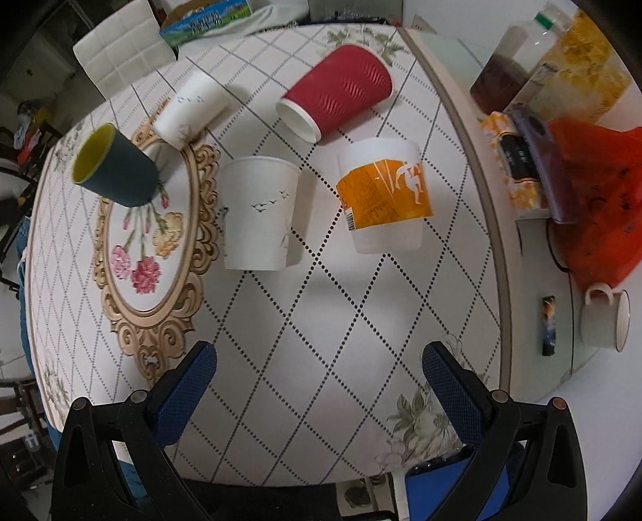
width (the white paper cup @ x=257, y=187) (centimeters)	7.5
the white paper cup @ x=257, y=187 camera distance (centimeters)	23.3
